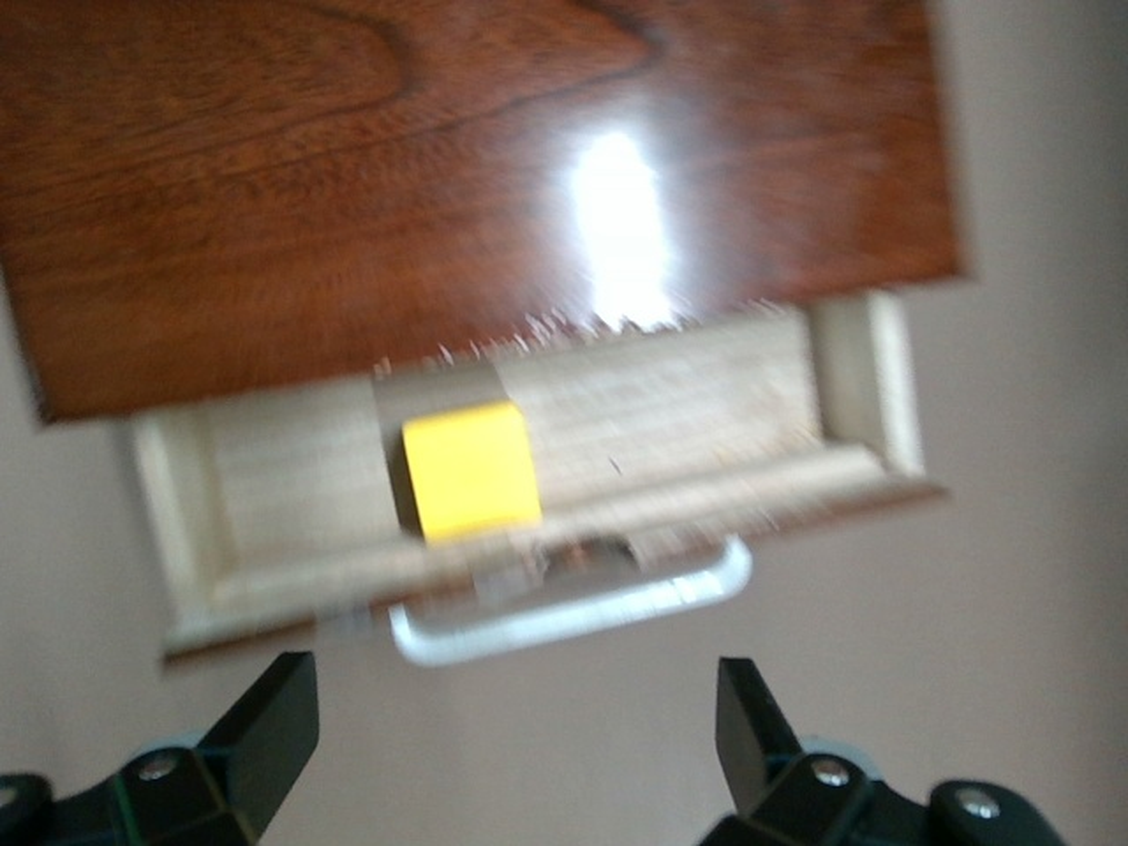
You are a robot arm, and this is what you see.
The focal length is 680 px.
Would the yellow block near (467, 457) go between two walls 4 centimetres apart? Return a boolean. False
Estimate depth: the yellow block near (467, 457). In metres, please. Somewhere near 0.311 metres.
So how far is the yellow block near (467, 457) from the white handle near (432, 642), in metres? About 0.083 metres.
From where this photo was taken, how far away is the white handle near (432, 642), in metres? Somewhere near 0.302 metres.
